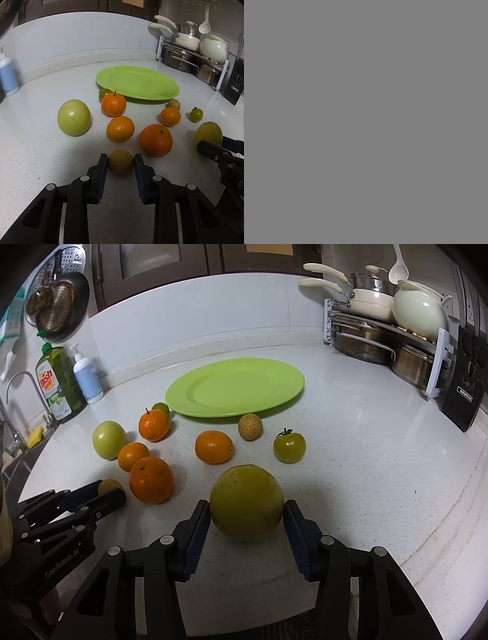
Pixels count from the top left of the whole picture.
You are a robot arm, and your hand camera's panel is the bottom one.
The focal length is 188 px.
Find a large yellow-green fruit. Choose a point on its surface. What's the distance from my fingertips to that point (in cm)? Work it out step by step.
Where the fingertips would meet: at (248, 504), depth ~ 12.9 cm
Large yellow-green fruit: at (246, 502), depth ~ 9.8 cm
Forward = object depth - fingertip depth = 9.8 - 12.9 = -3.1 cm
Right of the fingertips ~ -0.1 cm
Down from the fingertips ~ -1.1 cm
Distance = sqrt(forward**2 + right**2 + down**2) = sqrt((-3.1)**2 + (-0.1)**2 + (-1.1)**2) = 3.3 cm
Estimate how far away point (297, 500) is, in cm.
14.2
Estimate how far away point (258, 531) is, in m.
0.101
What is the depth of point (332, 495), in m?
0.141
